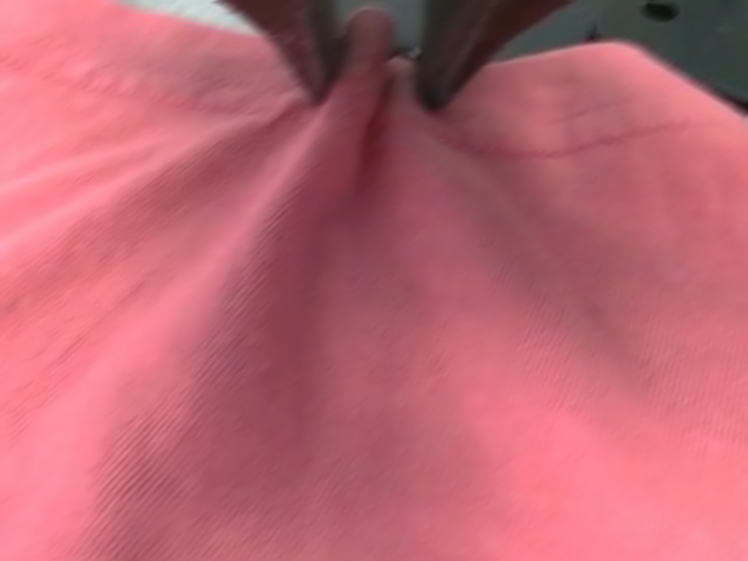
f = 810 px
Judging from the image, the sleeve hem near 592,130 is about 4.3 centimeters long.
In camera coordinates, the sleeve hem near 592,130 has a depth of 13.0 centimeters.
